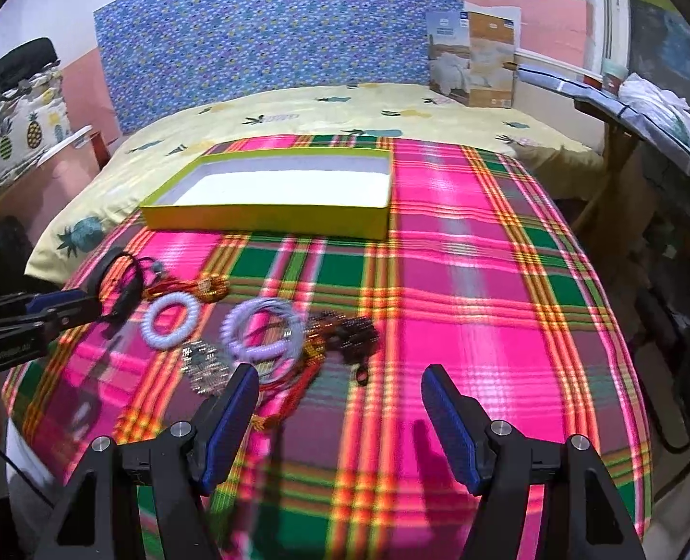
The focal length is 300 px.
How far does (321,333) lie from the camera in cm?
17.9

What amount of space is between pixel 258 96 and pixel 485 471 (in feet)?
5.040

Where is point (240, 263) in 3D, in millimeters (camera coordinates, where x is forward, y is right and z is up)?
(247, -91, 15)

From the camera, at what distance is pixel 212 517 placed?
4.12 inches

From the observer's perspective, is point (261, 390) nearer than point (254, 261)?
Yes

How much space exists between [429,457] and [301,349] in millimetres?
95

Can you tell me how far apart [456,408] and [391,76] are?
5.688ft

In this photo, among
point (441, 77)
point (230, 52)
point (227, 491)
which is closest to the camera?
point (227, 491)

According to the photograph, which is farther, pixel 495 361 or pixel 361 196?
pixel 361 196

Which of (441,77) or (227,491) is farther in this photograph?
(441,77)

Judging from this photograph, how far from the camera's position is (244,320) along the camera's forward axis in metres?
0.200

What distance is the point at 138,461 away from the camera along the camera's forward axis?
5.6 cm

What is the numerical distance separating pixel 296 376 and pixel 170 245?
21.0 cm

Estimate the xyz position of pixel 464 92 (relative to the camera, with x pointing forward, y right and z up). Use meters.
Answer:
(1.154, 0.589, 0.926)

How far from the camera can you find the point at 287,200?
1.053 feet

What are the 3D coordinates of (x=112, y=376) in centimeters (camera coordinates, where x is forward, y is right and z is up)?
(16.1, -17.4, -7.0)

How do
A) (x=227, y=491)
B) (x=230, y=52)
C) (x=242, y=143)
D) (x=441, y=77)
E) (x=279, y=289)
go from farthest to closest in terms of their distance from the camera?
(x=441, y=77) → (x=230, y=52) → (x=242, y=143) → (x=279, y=289) → (x=227, y=491)

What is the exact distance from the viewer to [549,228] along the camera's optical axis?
0.937 feet

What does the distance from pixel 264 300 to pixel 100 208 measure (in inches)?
25.67

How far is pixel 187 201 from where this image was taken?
34.0cm

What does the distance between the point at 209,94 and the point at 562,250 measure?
1.582 m

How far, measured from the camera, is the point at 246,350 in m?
0.179

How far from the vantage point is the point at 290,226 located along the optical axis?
0.875 feet
